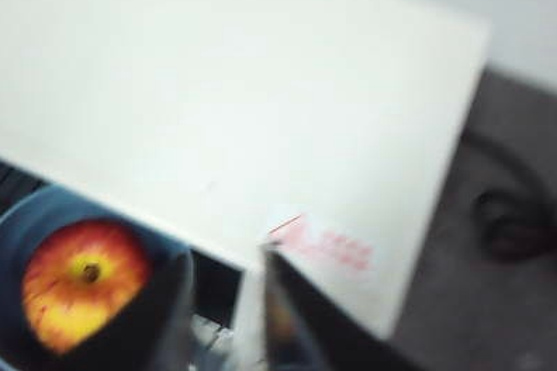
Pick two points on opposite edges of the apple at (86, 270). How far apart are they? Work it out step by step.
Real size ≈ 7.0 cm
Opposite edges: (28, 322), (131, 232)
Size in the image = √((131 − 28)² + (322 − 232)²) = 137 px
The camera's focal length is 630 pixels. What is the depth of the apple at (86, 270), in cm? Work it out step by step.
Distance from the camera = focal length × real size / size in the image = 630 × 7.0 / 137 = 32.2 cm
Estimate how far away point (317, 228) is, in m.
0.294
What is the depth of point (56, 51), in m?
0.334
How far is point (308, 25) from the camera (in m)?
0.362
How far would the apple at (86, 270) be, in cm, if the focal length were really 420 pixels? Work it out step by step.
Distance from the camera = focal length × real size / size in the image = 420 × 7.0 / 137 = 21.5 cm
